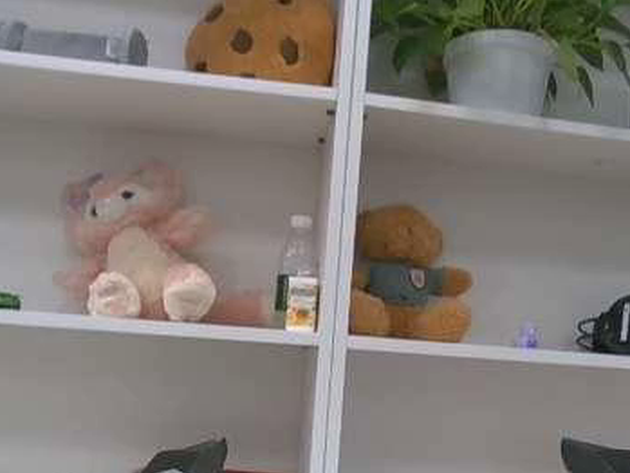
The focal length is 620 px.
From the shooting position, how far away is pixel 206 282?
0.929m

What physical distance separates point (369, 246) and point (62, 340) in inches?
21.08

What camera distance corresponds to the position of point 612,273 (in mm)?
1160

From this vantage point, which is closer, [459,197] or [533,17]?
[533,17]

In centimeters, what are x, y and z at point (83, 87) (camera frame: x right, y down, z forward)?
(-33.0, -21.3, 93.6)

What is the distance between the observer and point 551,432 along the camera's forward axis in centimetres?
112.1

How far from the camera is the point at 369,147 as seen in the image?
1.115 meters

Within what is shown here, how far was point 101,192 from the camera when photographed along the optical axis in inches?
41.70

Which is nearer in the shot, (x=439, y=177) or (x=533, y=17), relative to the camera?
(x=533, y=17)

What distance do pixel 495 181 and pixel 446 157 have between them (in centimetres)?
11.4

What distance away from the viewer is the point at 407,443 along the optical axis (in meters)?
1.104

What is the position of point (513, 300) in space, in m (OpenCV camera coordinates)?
(0.375, 0.122, 1.143)

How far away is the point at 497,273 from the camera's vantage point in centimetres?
114.7

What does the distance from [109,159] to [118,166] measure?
19mm

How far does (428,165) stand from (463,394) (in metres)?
0.430

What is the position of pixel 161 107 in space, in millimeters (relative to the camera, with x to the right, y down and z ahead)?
(-233, -197, 991)

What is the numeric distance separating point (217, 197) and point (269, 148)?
0.127 metres

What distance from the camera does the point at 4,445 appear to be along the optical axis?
1040 mm

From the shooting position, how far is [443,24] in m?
0.983

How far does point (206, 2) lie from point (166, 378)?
0.663m
